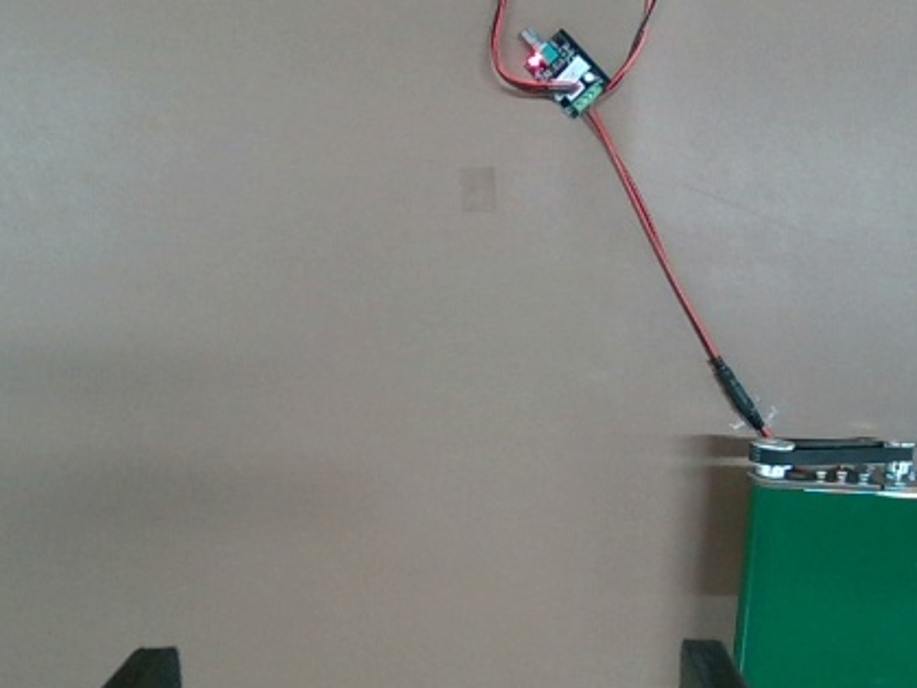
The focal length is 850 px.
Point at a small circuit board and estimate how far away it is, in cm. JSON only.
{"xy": [557, 60], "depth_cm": 55.5}
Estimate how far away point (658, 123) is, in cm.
57.1
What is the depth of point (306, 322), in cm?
57.3
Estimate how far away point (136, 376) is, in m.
0.570
